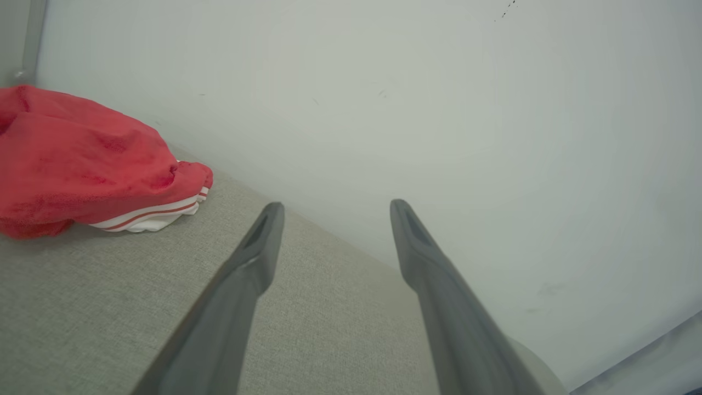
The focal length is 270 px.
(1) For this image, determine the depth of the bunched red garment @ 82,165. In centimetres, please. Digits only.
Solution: 20.3
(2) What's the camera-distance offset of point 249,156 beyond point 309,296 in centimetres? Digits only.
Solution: 27.5
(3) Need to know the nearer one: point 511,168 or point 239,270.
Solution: point 239,270
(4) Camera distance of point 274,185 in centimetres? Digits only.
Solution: 62.2
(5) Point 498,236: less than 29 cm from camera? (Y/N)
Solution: N.
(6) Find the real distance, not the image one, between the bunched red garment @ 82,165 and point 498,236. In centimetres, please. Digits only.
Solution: 78.0
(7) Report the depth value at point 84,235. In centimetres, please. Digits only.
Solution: 22.6
